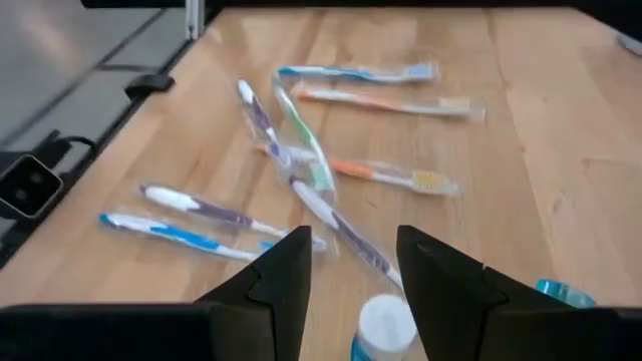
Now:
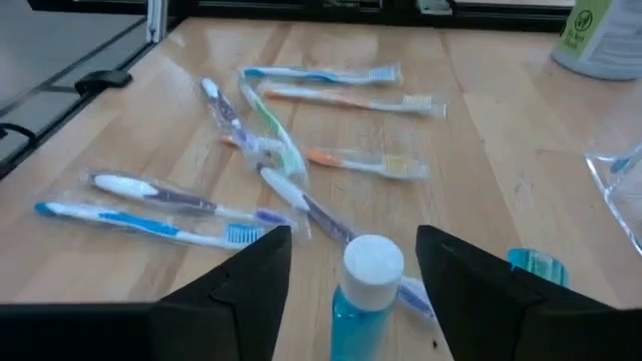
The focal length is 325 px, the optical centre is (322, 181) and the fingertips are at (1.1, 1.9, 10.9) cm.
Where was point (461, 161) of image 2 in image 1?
[497, 174]
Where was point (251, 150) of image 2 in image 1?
[283, 164]
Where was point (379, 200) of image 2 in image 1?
[408, 216]
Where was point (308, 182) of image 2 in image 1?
[337, 198]
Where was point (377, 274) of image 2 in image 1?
[389, 341]
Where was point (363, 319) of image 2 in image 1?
out of view
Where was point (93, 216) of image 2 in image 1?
[146, 229]
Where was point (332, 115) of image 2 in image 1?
[365, 119]
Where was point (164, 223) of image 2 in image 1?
[205, 237]
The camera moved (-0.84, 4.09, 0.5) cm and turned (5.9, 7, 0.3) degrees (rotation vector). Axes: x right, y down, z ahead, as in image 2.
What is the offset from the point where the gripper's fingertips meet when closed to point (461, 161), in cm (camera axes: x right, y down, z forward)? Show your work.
Match in image 1: (497, 174)
Lens distortion: small
Corrected for the turn = (497, 174) rotated by (-5.9, -7, -0.3) degrees = (449, 206)
Shift in y = 206 − 161 = 45 px
Pixels from centre = 206 − 181 = 25 px
Depth = (focal length × move down − pixels from centre × move ahead) ÷ shift = (325 × 4.09 − 25 × 0.5) ÷ 45 = (1329.25 − 12.5) ÷ 45 = 1316.75 ÷ 45 = 29.3 cm
Right of the camera ≈ 12.7 cm
Down from the camera ≈ -1.8 cm
Offset = (right, down, depth) − fingertips = (12.7, -1.8, 29.3) − (1.1, 1.9, 10.9) = (11.6, -3.7, 18.4) cm
Between the fingers? no
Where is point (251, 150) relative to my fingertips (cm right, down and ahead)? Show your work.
Match in image 1: (283, 164)
Lens distortion: small
Corrected for the turn = (283, 164) rotated by (-5.9, -7, -0.3) degrees = (242, 198)
Shift in y = 198 − 150 = 48 px
Pixels from centre = 198 − 181 = 17 px
Depth = (focal length × move down − pixels from centre × move ahead) ÷ shift = (325 × 4.09 − 17 × 0.5) ÷ 48 = (1329.25 − 8.5) ÷ 48 = 1320.75 ÷ 48 = 27.5 cm
Right of the camera = (x − centre x) × depth ÷ focal length = (251 − 322) × 27.5 ÷ 325 = -6.0 cm
Down from the camera = (y − centre y) × depth ÷ focal length = (150 − 181) × 27.5 ÷ 325 = -2.6 cm
Offset = (right, down, depth) − fingertips = (-6.0, -2.6, 27.5) − (1.1, 1.9, 10.9) = (-7.1, -4.5, 16.6) cm
Between the fingers? no
